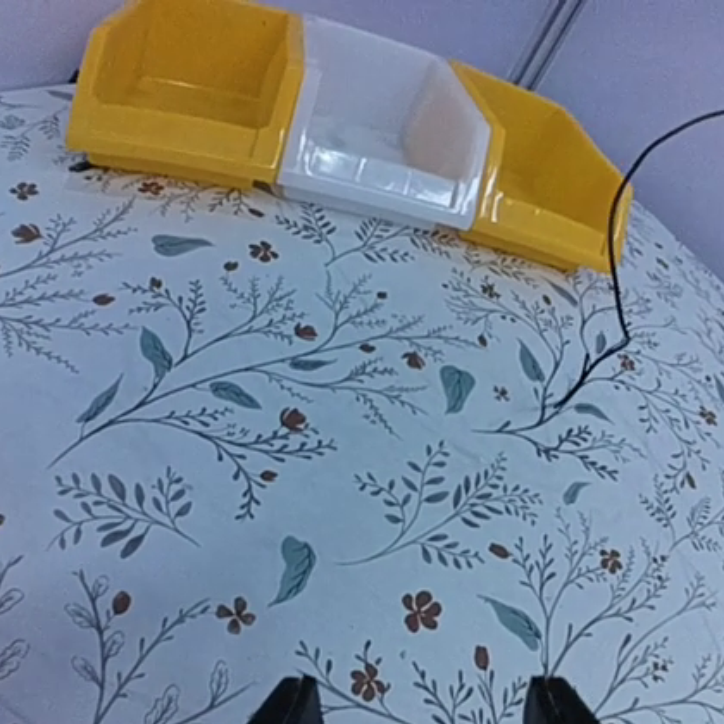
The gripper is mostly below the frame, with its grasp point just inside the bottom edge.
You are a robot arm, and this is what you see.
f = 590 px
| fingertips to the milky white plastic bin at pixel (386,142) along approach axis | 42 cm |
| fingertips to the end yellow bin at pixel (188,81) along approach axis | 38 cm |
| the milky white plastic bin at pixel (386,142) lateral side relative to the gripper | left |
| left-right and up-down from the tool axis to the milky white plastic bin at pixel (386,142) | left by 3 cm / up by 9 cm |
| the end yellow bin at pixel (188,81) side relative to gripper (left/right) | left |
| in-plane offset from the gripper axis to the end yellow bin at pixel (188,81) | left by 18 cm / up by 15 cm |
